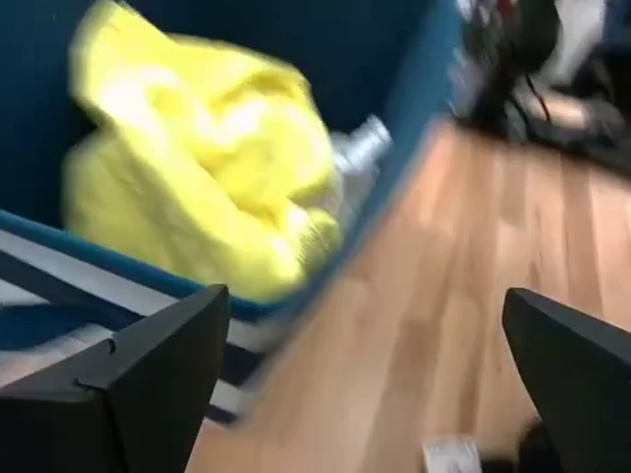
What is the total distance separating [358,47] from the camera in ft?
1.427

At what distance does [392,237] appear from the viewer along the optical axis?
52.0cm

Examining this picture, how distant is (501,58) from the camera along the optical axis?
618mm

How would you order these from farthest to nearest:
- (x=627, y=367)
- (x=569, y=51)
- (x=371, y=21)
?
1. (x=569, y=51)
2. (x=371, y=21)
3. (x=627, y=367)

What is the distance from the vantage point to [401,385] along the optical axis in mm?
403

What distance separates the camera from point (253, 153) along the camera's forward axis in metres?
0.336

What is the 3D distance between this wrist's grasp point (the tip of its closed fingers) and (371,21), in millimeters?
390

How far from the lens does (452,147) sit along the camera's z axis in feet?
2.130

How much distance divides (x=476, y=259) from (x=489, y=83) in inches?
12.14

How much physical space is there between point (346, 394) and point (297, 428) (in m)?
0.054

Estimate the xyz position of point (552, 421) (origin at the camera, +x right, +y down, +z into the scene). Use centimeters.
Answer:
(4.9, 3.8, 8.5)

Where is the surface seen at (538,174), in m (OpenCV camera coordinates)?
(0.339, -0.095, 0.633)

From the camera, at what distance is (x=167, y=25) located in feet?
1.438

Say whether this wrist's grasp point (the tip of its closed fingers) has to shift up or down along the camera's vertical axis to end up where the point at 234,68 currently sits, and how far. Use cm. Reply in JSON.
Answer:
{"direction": "up", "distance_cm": 17.2}

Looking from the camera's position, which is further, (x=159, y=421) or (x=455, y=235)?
(x=455, y=235)

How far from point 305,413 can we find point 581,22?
60.1 centimetres

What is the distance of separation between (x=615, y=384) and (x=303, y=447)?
0.337 meters

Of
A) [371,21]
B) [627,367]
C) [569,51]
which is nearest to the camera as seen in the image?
[627,367]

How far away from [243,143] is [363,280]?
214 mm

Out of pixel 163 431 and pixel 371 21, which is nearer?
pixel 163 431

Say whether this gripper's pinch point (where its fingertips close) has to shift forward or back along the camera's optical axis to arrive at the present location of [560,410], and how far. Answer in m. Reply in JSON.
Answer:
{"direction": "back", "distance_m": 0.027}

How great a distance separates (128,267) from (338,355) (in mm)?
292

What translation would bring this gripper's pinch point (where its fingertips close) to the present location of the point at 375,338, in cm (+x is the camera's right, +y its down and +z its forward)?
(4.7, 8.4, 32.2)

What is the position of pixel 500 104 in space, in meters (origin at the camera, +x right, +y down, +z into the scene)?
(0.294, -0.210, 0.667)

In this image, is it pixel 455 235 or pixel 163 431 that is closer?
pixel 163 431

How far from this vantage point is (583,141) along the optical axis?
0.683 meters

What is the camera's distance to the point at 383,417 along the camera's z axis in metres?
0.382
